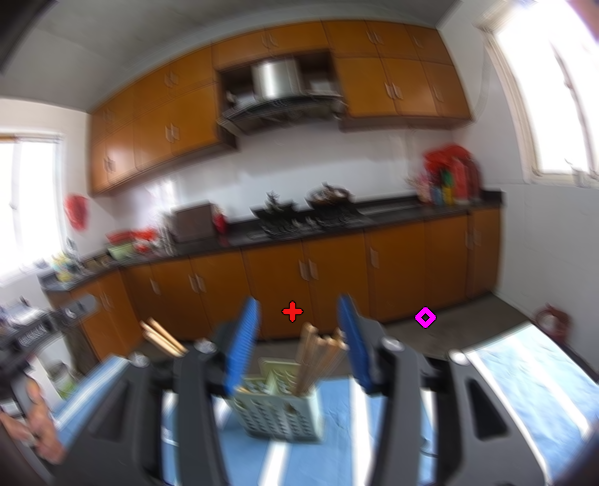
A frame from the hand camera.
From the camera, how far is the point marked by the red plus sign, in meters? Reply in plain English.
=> The distance from the camera to the point marked by the red plus sign is 1.45m.
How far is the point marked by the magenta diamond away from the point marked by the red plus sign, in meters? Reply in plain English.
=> In the real scene, the point marked by the magenta diamond and the point marked by the red plus sign are separated by 0.97m, point to point.
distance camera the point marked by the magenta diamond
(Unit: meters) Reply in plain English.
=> From the viewpoint of this photo, the point marked by the magenta diamond is 1.44m away.
